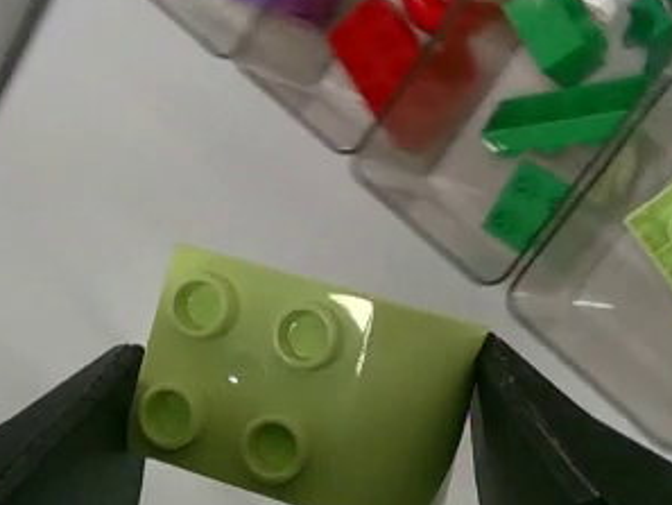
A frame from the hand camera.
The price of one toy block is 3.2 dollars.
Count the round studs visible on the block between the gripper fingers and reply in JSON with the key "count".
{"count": 4}
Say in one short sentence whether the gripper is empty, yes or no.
No, the gripper is holding a block.
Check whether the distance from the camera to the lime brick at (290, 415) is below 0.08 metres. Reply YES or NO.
NO.
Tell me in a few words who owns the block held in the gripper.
Can't tell from the photo.
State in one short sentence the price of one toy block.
One toy block costs 3.2 dollars.
